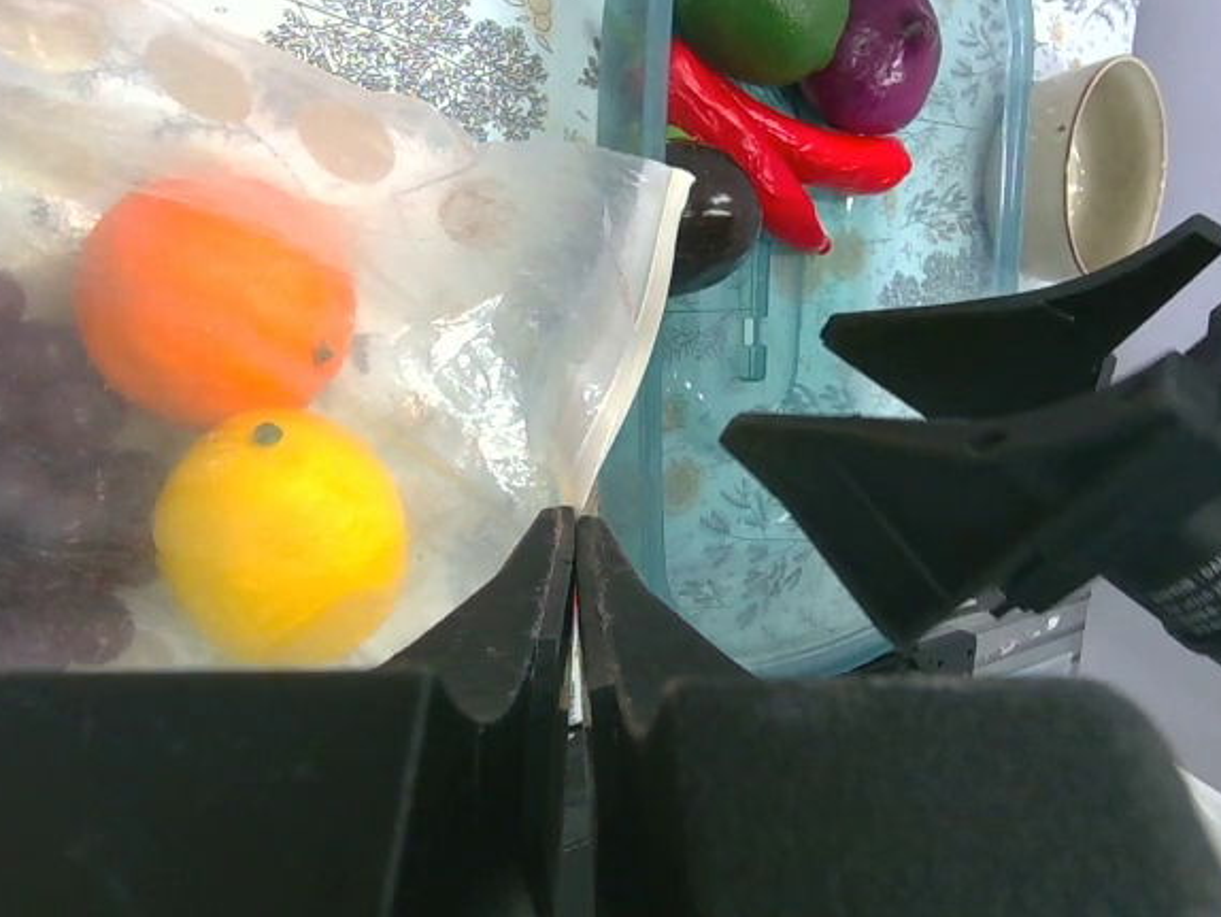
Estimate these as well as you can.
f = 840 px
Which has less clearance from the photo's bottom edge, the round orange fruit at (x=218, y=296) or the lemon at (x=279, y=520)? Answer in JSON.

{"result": "the lemon"}

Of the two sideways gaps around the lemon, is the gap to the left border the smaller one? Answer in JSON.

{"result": "yes"}

